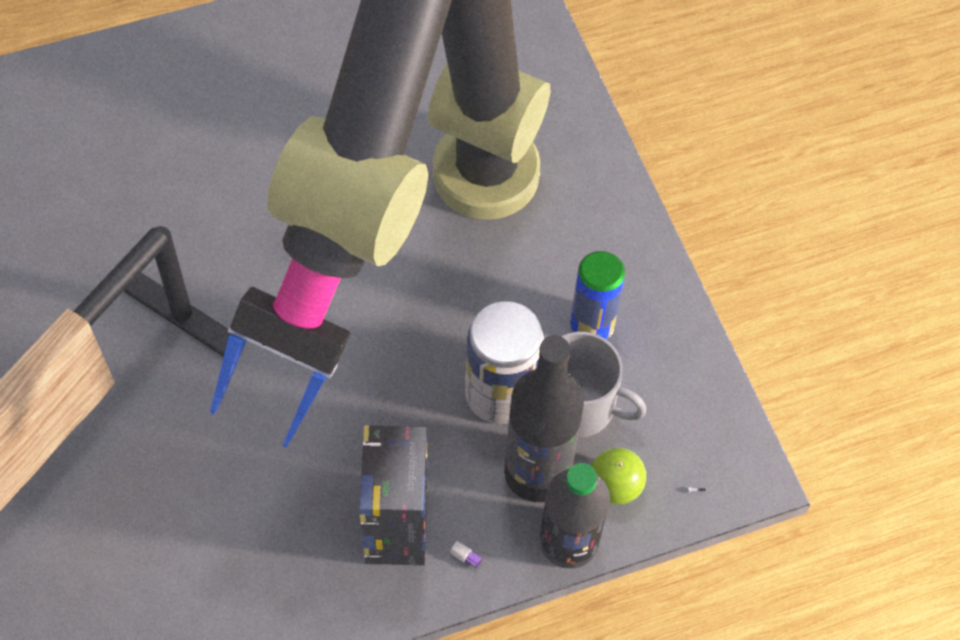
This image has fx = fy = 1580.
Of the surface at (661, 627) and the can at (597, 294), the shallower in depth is the can at (597, 294).
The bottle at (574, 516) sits 1.62 metres from the camera.
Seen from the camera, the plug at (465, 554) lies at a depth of 1.73 metres.
